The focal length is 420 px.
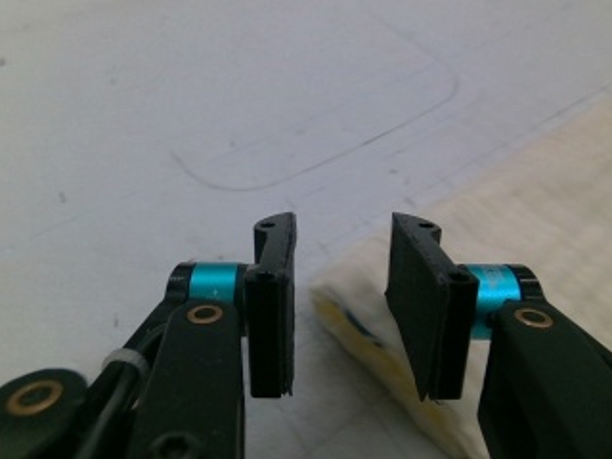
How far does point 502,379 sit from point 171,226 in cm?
11.1

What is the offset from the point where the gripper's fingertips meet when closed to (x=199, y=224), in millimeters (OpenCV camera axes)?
(-46, -8, 31)

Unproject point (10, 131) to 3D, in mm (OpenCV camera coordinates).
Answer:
(-121, -40, 167)

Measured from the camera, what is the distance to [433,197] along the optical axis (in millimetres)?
159

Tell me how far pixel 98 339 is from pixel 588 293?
0.154m

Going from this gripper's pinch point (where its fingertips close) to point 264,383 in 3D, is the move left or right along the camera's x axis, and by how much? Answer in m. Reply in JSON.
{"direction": "left", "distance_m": 0.017}

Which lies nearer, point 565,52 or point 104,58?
point 104,58

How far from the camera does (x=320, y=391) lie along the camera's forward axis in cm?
11.3

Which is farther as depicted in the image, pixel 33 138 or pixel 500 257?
pixel 33 138

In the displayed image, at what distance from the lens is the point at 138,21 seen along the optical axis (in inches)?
8.88

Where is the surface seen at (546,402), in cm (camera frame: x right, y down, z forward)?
(3.1, 2.3, 5.4)

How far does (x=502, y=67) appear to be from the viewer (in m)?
0.220

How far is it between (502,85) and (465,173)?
0.243 feet

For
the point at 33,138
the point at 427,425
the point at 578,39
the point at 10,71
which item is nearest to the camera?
the point at 427,425

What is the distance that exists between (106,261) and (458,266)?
0.351ft

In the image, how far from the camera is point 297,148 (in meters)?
0.171

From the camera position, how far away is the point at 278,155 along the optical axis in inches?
6.58

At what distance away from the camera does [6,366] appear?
111 millimetres

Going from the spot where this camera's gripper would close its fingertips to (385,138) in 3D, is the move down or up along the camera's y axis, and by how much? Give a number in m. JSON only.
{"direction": "up", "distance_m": 0.045}

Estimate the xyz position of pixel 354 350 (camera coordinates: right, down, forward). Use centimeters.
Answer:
(1.4, 3.5, 11.9)

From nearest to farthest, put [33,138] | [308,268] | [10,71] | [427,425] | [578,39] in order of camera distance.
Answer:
[427,425] → [308,268] → [33,138] → [10,71] → [578,39]

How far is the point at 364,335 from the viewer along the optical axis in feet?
0.400

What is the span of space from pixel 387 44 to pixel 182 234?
0.522 ft

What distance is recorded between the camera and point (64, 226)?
0.458 feet

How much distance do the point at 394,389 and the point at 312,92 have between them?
0.137 meters

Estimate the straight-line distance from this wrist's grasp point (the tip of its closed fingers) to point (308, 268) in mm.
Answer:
26

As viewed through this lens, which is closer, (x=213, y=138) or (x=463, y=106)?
(x=213, y=138)
